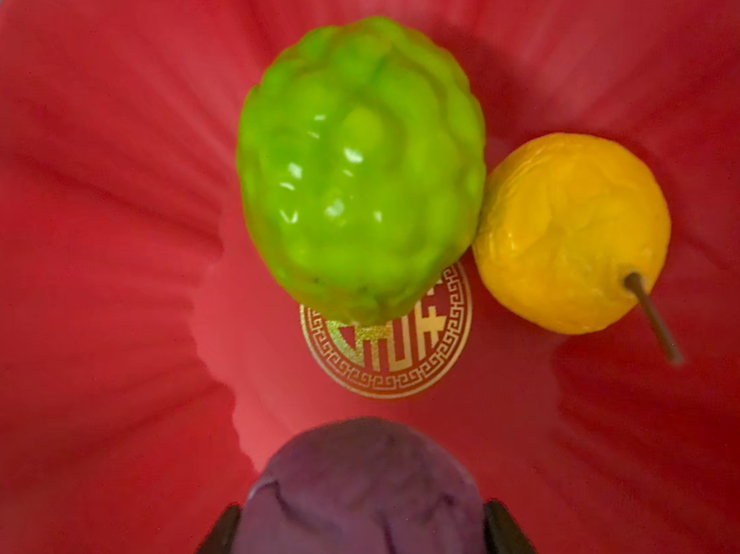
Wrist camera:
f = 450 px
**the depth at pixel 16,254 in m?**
Pixel 16,254 has a depth from the camera of 0.124 meters.

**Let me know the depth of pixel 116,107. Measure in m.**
The distance between the lens and pixel 116,107 is 0.135 meters.

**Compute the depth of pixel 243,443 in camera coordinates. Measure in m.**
In camera coordinates, pixel 243,443 has a depth of 0.153 meters.

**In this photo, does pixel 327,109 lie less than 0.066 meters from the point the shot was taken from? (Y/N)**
N

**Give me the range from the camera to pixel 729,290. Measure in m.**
The picture puts pixel 729,290 at a depth of 0.128 meters.

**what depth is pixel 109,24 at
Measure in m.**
From the lens, pixel 109,24 is about 0.127 meters away.

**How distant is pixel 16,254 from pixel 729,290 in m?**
The distance from pixel 729,290 to pixel 16,254 is 0.201 meters.

